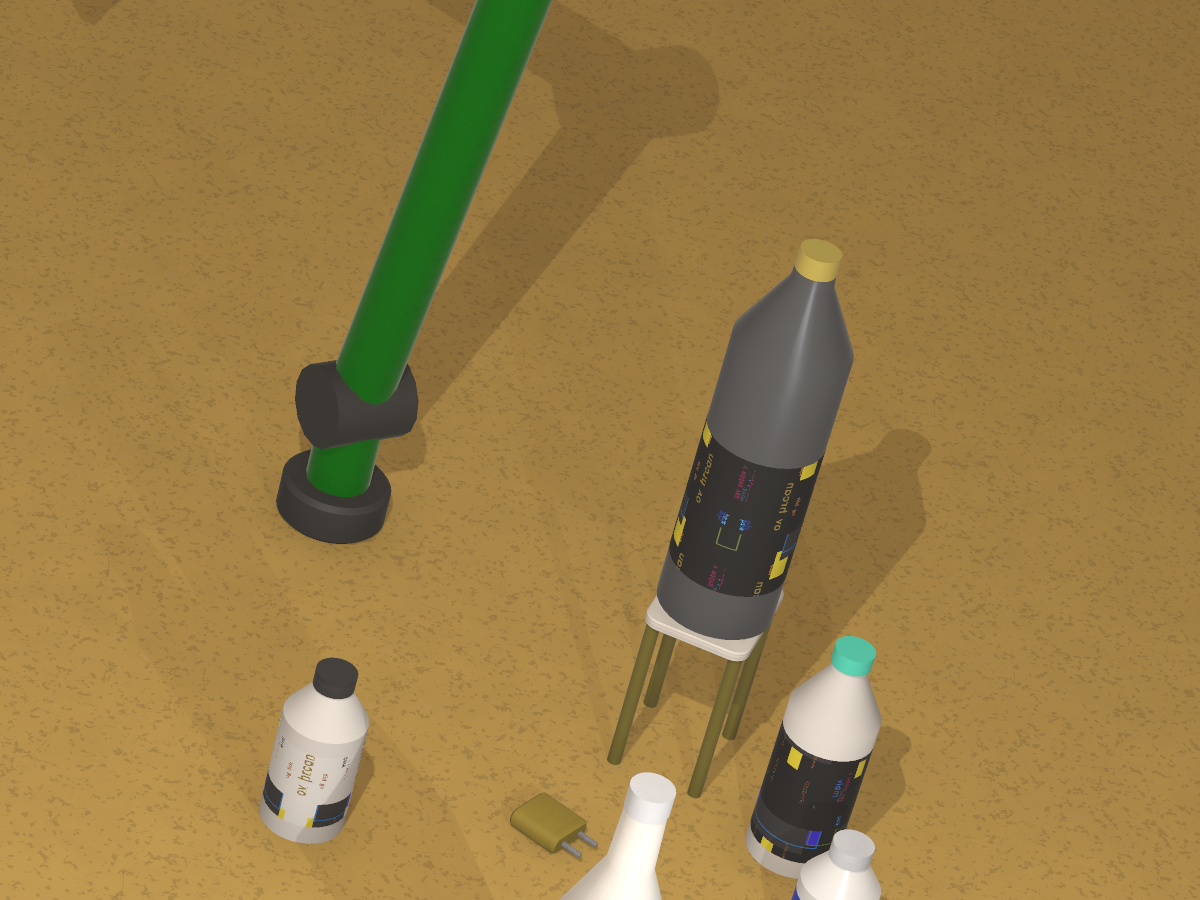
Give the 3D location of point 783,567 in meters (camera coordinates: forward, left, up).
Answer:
(3.270, -0.132, -0.085)

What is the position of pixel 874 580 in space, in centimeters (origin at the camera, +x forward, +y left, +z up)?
(363.8, -22.0, -10.5)

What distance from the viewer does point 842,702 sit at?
3230mm

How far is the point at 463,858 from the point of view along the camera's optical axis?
3237 millimetres

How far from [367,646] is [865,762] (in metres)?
0.404

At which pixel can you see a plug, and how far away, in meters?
[550,824], 3.265 meters

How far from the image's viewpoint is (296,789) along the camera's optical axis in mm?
3185

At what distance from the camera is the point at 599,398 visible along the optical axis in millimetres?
3764

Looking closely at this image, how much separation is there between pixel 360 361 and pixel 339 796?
0.387m

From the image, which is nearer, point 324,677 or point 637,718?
point 324,677

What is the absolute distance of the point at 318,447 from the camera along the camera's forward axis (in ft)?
11.387

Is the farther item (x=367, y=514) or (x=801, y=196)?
(x=801, y=196)

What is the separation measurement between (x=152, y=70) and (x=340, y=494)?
0.676 meters

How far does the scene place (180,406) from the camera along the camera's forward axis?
3.616 m

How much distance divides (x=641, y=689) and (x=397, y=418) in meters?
0.308

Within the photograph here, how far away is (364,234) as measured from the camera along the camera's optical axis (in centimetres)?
388.9

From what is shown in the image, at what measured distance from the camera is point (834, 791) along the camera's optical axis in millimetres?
3260

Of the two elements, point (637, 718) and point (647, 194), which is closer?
point (637, 718)
